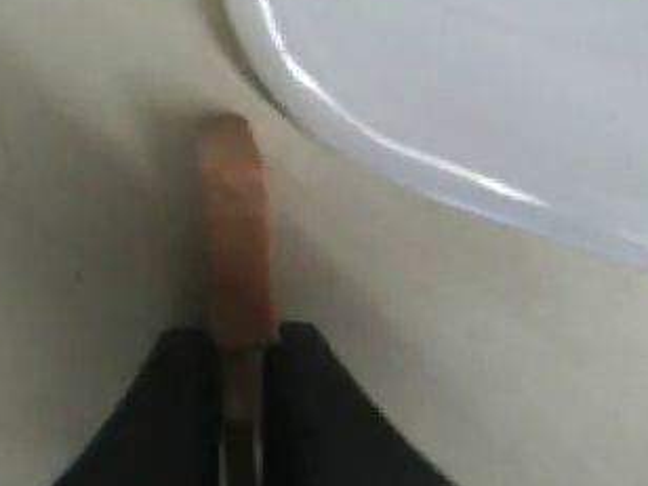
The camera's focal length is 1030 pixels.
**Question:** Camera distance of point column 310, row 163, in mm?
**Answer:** 121 mm

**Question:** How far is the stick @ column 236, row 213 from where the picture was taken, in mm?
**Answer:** 119 mm

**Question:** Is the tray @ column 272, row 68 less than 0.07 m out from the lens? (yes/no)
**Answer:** no

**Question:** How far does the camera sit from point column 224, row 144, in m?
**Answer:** 0.116 m

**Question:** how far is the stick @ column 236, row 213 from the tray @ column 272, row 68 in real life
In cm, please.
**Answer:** 1.7 cm

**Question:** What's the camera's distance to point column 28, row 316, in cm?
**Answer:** 12.0 cm

